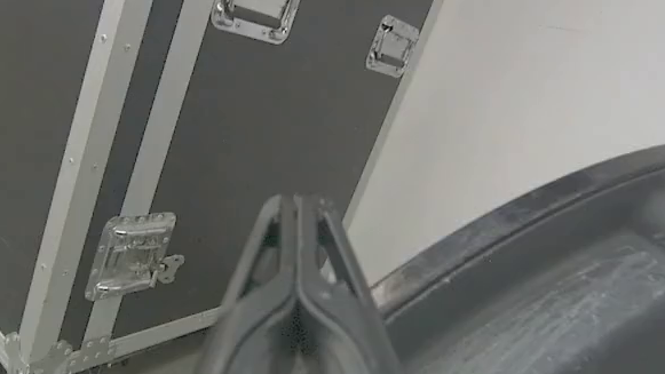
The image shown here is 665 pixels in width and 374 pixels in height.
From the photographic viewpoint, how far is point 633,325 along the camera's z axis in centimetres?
15.5

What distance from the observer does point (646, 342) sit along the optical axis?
0.16 m

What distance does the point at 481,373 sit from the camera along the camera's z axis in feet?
0.48

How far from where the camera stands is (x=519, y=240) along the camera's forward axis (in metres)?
0.15

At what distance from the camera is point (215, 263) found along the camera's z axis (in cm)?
94.9

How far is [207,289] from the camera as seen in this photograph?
0.97 meters

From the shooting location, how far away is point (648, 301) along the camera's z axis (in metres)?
0.16
